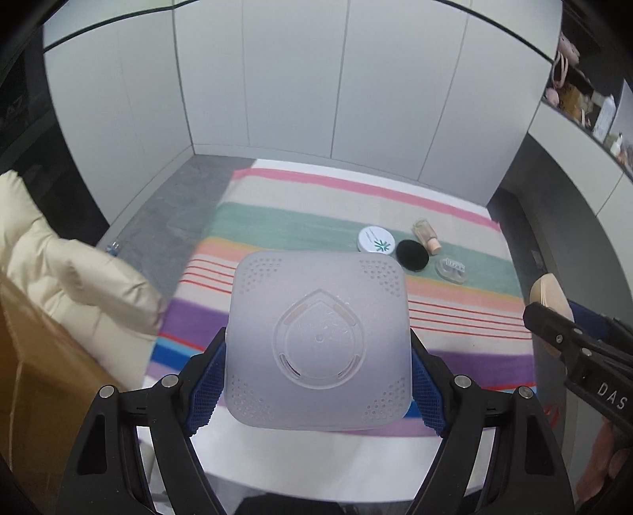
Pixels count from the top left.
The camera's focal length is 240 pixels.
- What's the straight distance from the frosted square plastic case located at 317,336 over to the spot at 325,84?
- 113.1 centimetres
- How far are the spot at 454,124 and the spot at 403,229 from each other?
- 86.7 centimetres
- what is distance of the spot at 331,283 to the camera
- 10.4 centimetres
